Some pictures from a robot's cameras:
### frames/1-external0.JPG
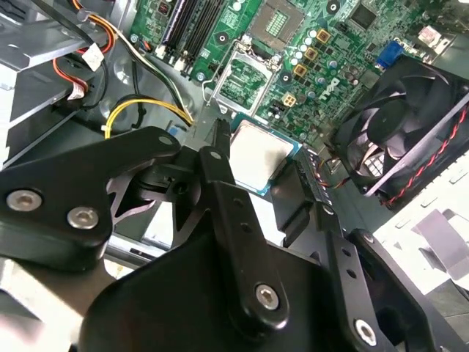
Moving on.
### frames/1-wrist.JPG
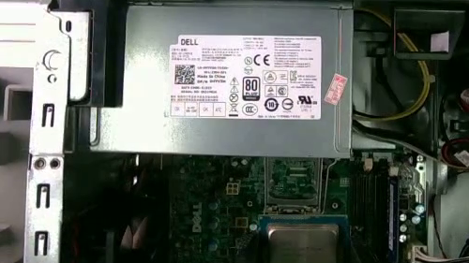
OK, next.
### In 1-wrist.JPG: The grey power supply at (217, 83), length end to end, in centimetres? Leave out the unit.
11.6

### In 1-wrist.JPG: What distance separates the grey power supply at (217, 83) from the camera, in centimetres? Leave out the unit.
18.9

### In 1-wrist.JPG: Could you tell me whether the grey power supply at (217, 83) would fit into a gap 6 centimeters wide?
no

